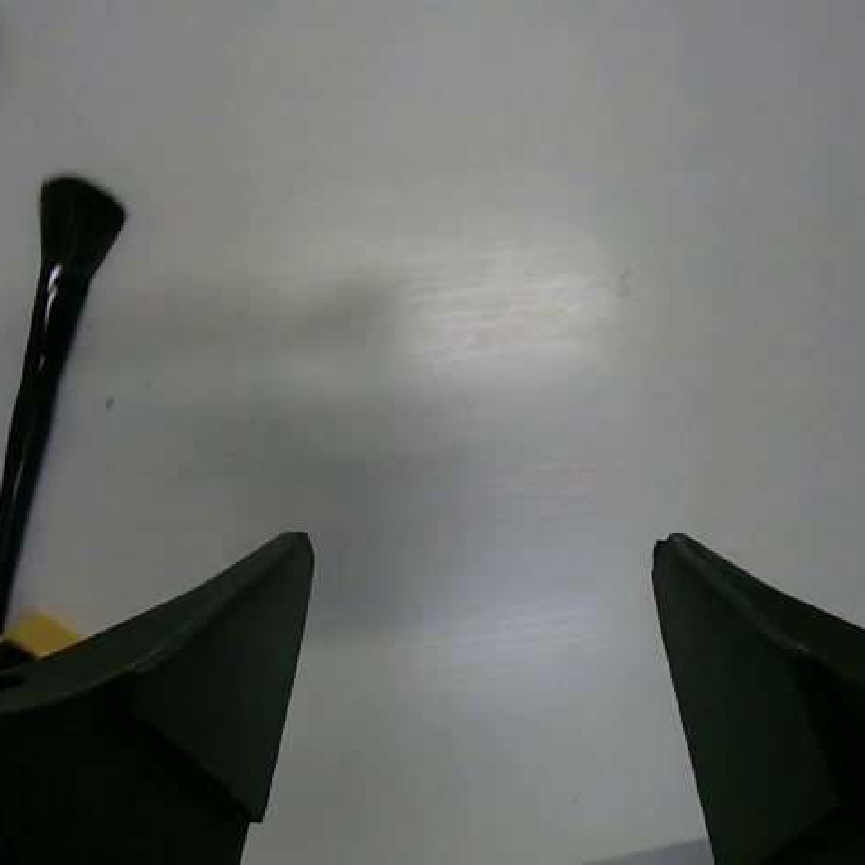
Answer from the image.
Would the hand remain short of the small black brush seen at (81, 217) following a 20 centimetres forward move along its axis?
No
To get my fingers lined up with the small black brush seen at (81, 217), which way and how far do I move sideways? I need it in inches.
left 5.4
